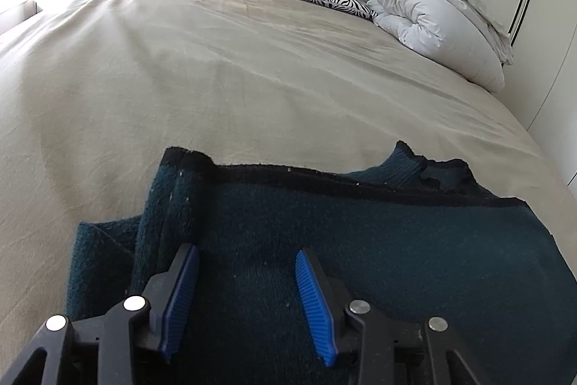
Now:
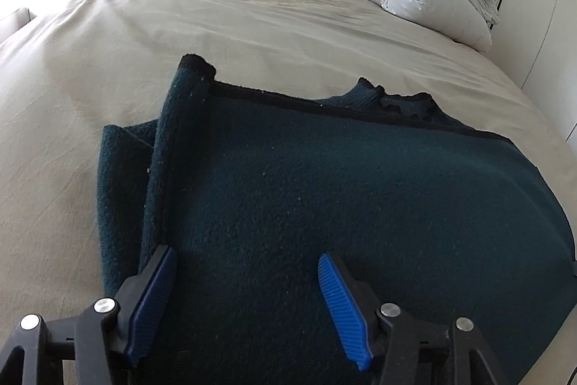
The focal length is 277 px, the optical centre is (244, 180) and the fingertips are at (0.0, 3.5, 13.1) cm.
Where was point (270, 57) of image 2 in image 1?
[295, 103]
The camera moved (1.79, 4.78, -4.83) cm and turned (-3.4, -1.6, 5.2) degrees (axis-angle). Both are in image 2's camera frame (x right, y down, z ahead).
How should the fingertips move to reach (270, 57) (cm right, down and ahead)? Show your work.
In image 1: (295, 103)
Lens distortion: small
Corrected for the turn = (295, 103) rotated by (3.4, 1.6, -5.2) degrees = (296, 80)
Disparity in x = 296 − 270 = 26 px
Pixels from centre = 296 − 244 = 52 px
Depth = (focal length × move right − pixels from centre × move ahead) / disparity = (277 × 1.79 − 52 × (-4.83)) / 26 = (495.83 − (-251.16)) / 26 = 746.99 / 26 = 28.7 cm
Right of the camera ≈ 2.9 cm
Down from the camera ≈ -13.7 cm
Offset = (right, down, depth) − fingertips = (2.9, -13.7, 28.7) − (0.0, 3.5, 13.1) = (2.9, -17.2, 15.6) cm
Between the fingers? no
